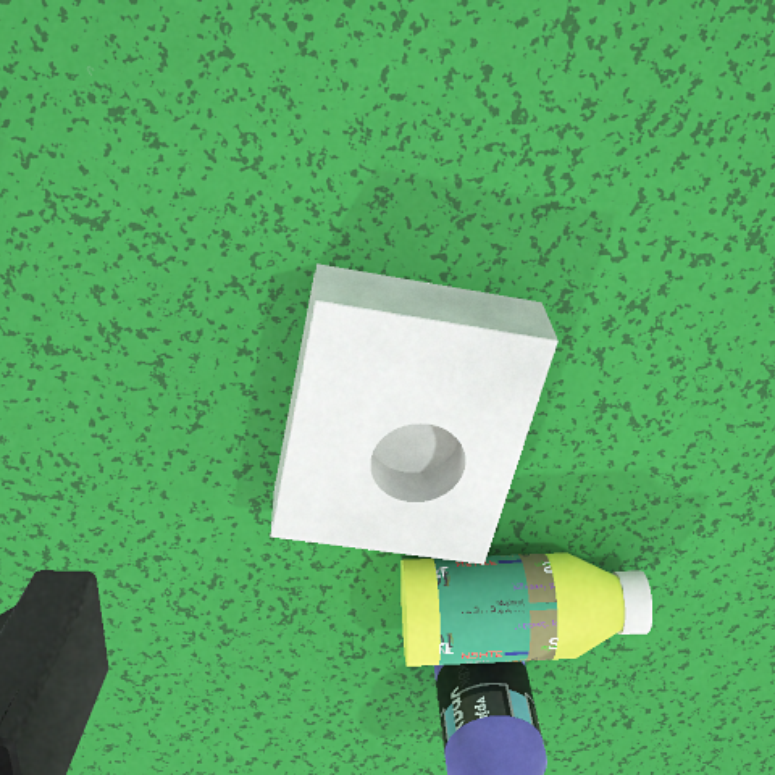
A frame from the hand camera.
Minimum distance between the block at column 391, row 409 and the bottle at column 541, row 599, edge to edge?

About 1.2 centimetres

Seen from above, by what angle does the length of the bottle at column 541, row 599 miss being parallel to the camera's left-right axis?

About 1°

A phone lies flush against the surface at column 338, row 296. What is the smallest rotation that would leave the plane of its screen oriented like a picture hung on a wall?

About 1°

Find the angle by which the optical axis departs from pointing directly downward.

About 31°

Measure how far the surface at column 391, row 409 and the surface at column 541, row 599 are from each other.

About 12.3 centimetres

